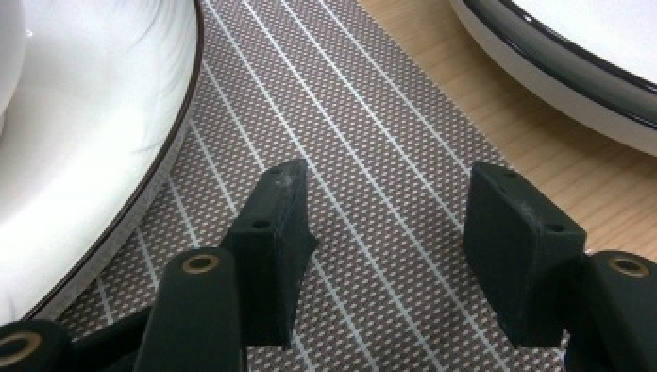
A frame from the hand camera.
[request] Which is at a greater distance from the camera, point (187, 223) or point (310, 74)?
[reply] Point (310, 74) sits farther back.
[request] Ranking point (535, 87) and point (569, 321) by distance from the camera, which comes out farther?
[reply] That would be point (535, 87).
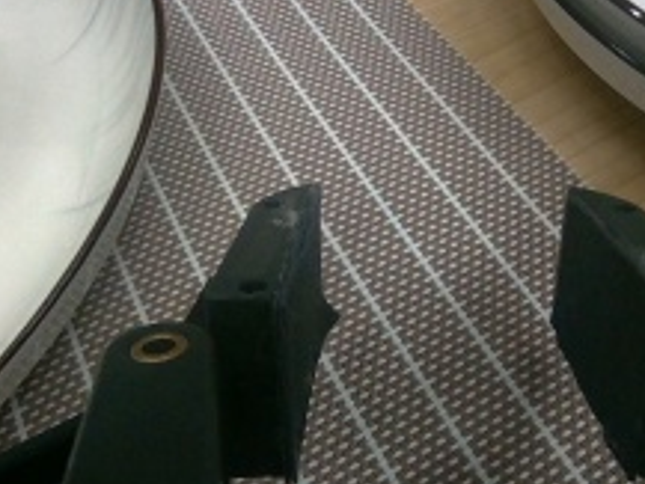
[request] Which is at a greater distance from the camera, point (129, 247) or point (57, 295)?
[reply] Point (129, 247) sits farther back.
[request] Ranking point (625, 411) and point (40, 256) by distance from the camera, which comes out farther?
[reply] That would be point (40, 256).
